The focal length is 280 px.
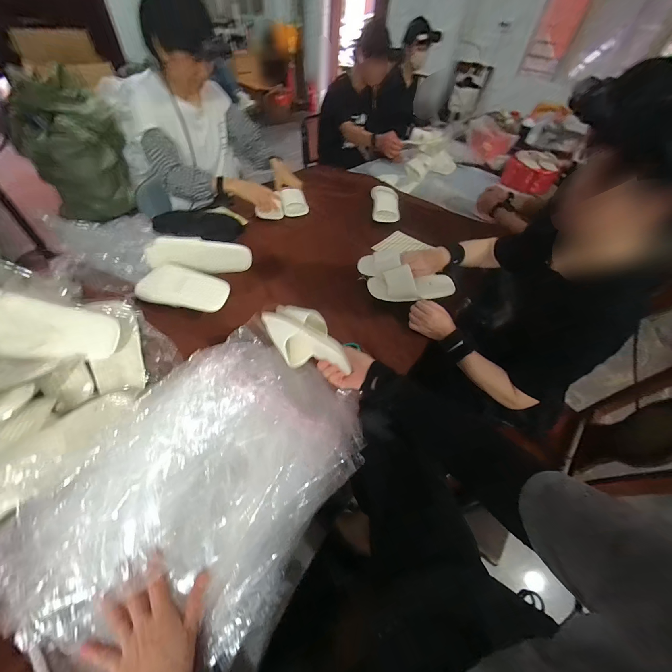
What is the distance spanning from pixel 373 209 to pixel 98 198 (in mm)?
2273

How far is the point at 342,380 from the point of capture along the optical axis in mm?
530

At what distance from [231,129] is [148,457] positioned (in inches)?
50.58

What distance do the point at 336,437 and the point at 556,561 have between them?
1.002 ft

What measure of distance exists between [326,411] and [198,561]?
0.925ft

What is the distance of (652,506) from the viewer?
1276mm

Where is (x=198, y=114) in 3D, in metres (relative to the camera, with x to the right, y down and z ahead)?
(-0.512, -0.823, 1.057)

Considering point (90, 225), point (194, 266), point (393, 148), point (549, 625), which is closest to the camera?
point (549, 625)

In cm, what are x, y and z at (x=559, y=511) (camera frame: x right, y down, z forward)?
(18.8, 14.8, 24.0)

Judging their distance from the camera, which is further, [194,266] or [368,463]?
[194,266]

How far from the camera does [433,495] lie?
0.459 meters

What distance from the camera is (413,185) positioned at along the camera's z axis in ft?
4.523

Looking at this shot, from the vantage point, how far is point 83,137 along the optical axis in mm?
1872

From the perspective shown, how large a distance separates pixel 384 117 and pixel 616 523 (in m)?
2.458

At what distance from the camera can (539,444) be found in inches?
32.54

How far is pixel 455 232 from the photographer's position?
1.099 metres

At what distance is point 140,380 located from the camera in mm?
573

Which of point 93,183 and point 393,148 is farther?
point 93,183

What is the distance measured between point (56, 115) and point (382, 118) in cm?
210.6

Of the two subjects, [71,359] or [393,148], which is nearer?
[71,359]

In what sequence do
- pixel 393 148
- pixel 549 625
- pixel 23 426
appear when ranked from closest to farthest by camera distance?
1. pixel 549 625
2. pixel 23 426
3. pixel 393 148

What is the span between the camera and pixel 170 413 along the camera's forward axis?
46.9cm

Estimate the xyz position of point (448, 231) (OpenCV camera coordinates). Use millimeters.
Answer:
(442, -410, 1119)
